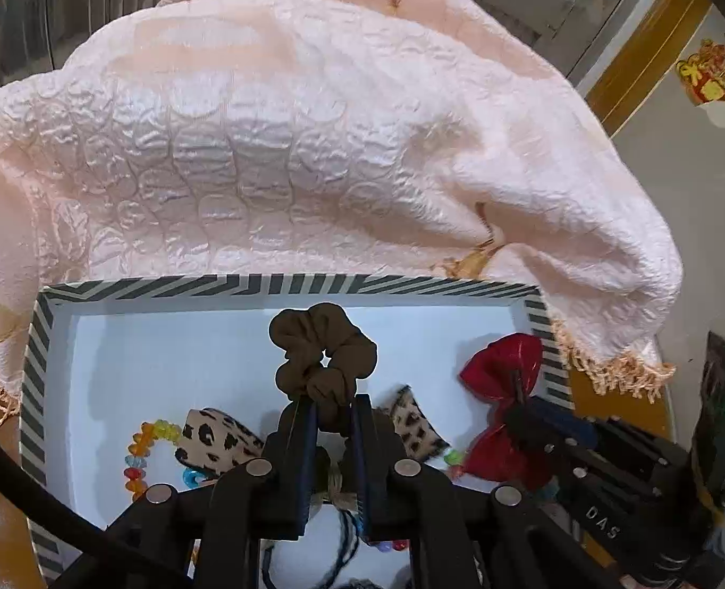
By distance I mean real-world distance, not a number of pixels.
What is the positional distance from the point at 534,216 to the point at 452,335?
0.111 meters

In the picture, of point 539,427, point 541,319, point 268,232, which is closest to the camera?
point 539,427

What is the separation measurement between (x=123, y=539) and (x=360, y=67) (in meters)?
0.233

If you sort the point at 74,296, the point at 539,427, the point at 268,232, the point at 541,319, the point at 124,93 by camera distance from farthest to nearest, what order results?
1. the point at 541,319
2. the point at 268,232
3. the point at 539,427
4. the point at 74,296
5. the point at 124,93

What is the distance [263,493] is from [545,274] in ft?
0.903

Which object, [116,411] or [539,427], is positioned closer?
[116,411]

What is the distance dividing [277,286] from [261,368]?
0.151ft

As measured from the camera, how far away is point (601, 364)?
0.918 ft

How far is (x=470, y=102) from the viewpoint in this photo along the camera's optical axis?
22.5 centimetres

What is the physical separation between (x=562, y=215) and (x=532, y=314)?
81 mm

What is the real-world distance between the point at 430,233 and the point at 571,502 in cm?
17.7

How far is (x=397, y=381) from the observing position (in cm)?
19.3

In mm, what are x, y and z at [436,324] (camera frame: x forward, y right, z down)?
(220, 51, 20)

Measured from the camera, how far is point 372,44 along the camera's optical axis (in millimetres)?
198

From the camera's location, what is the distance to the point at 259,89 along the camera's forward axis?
0.404ft

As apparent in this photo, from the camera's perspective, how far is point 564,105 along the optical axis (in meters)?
0.239

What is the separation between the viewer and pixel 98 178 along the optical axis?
0.410ft

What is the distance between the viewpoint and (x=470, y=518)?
0.198ft

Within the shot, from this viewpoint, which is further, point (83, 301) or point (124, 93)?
point (83, 301)

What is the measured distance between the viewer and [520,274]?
26.5cm

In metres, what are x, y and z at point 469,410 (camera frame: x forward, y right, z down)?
(0.201, 0.073, 0.076)

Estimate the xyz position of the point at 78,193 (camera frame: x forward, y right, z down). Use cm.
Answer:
(13.1, -16.4, -6.5)
